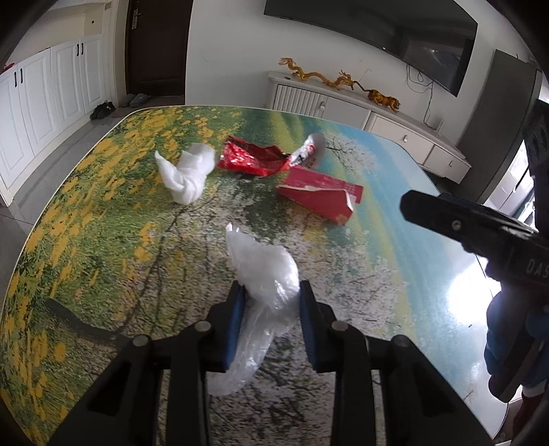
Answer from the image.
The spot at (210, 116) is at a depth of 299 millimeters.
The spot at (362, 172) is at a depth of 260 millimeters.
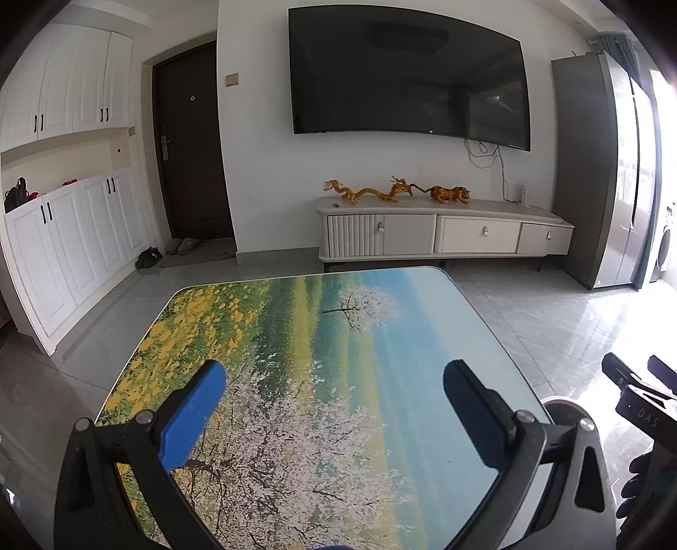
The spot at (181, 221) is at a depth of 2195 millimeters.
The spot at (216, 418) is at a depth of 249 millimeters.
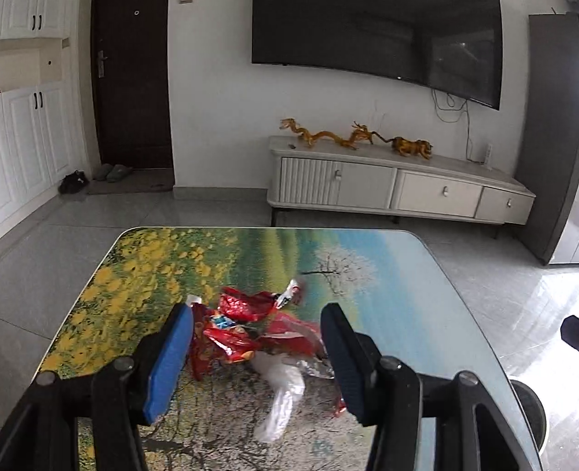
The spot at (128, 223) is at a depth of 1412 millimeters.
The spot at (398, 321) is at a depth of 346 millimeters.
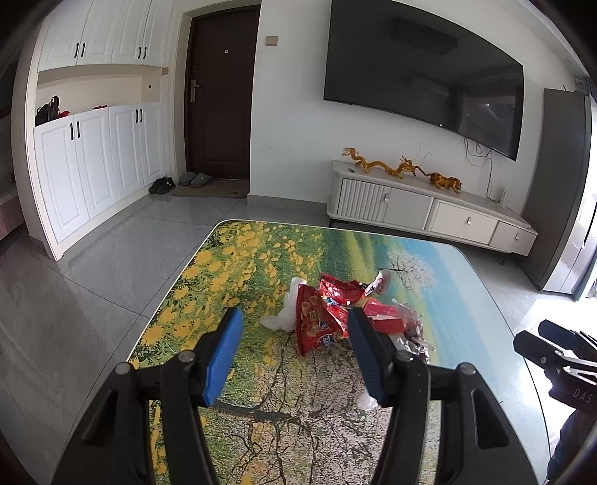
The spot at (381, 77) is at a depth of 1033 millimeters.
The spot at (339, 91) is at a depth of 1134 millimeters.
